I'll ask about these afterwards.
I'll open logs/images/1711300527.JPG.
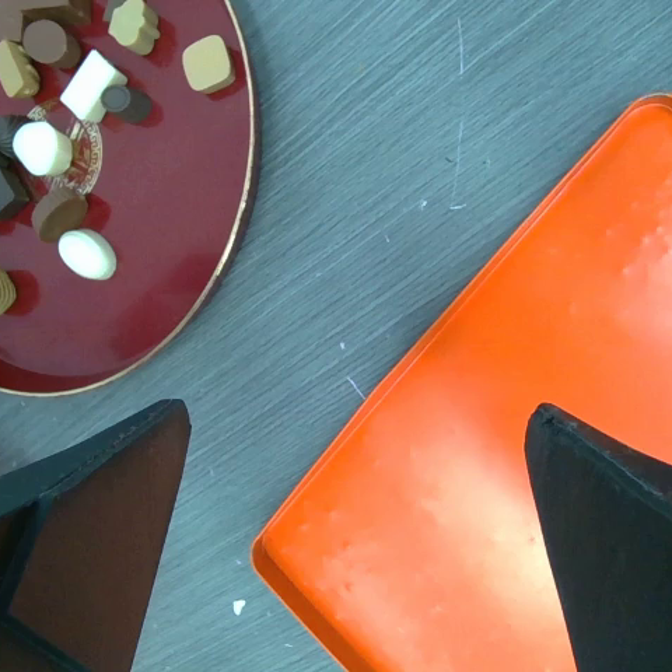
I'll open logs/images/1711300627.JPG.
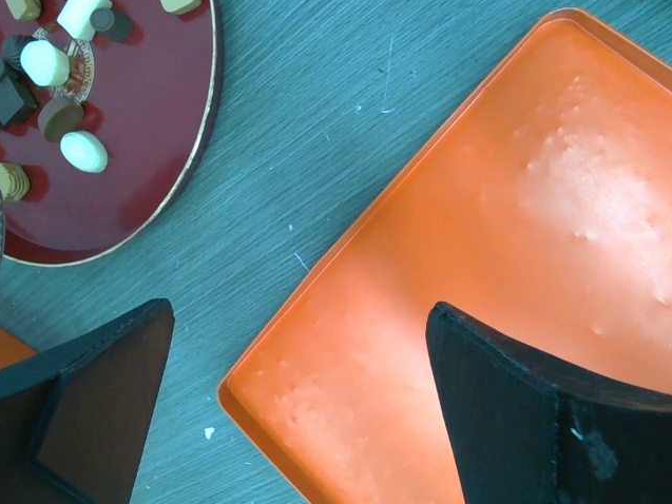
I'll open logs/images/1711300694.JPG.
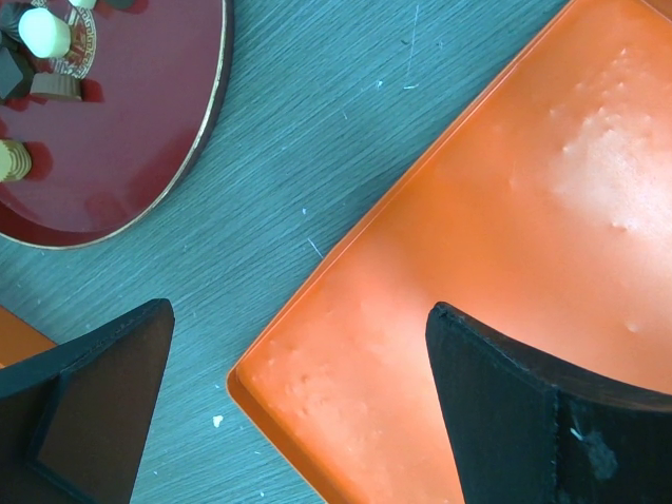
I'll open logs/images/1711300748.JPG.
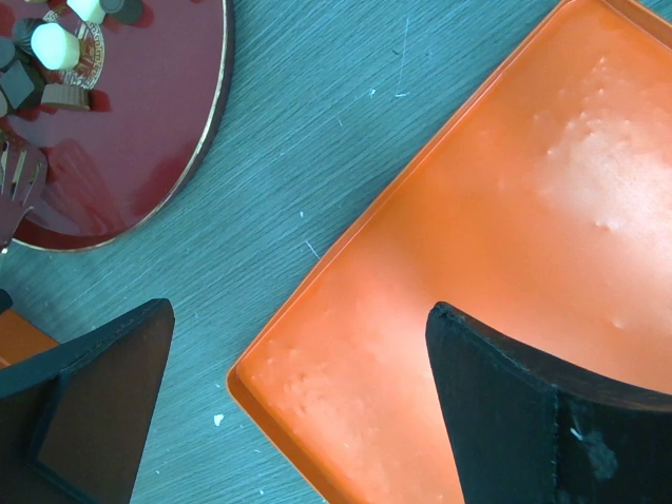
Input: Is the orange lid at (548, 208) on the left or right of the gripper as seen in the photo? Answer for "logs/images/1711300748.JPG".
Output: right
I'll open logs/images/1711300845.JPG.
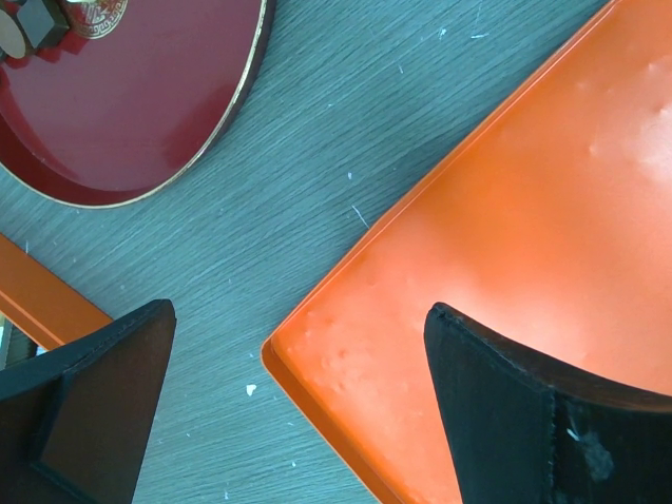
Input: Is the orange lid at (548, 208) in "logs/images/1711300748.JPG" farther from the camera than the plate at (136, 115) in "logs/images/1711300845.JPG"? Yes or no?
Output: no
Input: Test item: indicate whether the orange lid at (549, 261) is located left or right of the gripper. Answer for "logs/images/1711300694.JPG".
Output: right
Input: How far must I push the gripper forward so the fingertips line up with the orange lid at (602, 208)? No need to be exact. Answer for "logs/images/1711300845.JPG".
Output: 3 inches
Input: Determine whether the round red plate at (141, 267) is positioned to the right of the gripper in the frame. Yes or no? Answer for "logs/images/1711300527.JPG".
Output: no
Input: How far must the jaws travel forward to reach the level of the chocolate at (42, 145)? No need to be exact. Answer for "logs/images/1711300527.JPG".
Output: 9 inches
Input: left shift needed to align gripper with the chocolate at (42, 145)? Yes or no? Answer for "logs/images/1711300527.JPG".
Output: yes
